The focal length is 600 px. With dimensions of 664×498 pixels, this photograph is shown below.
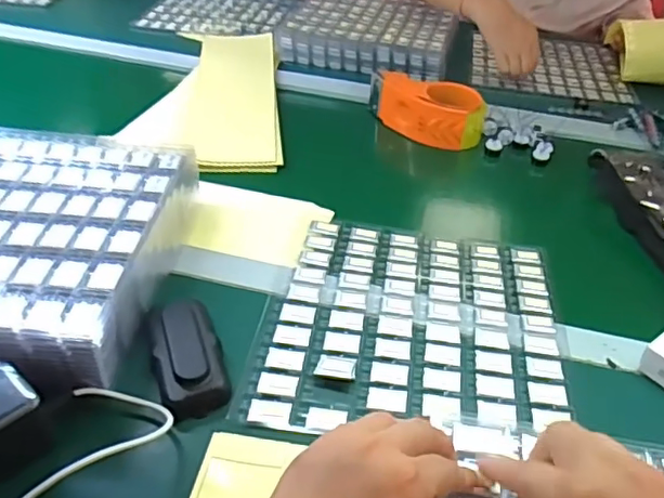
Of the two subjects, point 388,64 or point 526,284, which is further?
point 388,64

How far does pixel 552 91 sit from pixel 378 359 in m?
0.61

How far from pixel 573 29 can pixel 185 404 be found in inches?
42.96

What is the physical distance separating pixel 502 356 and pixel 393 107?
16.06 inches

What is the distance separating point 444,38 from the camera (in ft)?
3.08

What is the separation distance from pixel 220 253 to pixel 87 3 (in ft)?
2.85

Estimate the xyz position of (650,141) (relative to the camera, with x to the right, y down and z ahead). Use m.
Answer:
(0.438, -0.148, 0.799)

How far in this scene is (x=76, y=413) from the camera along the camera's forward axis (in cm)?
44.5

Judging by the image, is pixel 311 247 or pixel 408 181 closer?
pixel 311 247

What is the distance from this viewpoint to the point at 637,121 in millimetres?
832

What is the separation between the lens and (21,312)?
0.44 meters

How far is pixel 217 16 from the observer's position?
3.584 feet

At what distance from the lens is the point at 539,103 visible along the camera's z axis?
0.87 metres

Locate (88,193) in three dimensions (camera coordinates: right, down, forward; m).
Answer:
(-0.213, -0.049, 0.548)

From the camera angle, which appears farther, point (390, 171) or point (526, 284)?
point (390, 171)

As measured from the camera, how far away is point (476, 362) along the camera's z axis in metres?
0.50

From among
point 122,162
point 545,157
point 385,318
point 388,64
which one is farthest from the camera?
point 388,64

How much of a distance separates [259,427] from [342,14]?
0.77 metres

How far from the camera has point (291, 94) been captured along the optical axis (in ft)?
2.97

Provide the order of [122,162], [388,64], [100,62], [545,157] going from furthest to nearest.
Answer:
[100,62] → [388,64] → [545,157] → [122,162]

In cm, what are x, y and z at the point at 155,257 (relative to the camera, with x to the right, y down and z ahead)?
(-15.1, 0.7, 53.2)

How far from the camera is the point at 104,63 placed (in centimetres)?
135.7

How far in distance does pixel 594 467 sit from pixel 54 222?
441mm
